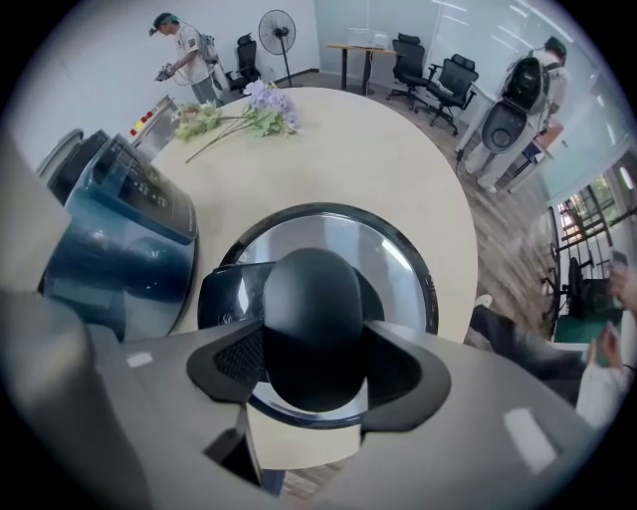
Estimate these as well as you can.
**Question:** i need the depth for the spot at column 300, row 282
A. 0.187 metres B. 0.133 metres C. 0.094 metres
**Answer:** C. 0.094 metres

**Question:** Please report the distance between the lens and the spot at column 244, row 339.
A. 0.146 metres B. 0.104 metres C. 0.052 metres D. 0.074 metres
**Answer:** D. 0.074 metres

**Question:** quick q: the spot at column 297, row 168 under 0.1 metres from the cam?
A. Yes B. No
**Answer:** B. No

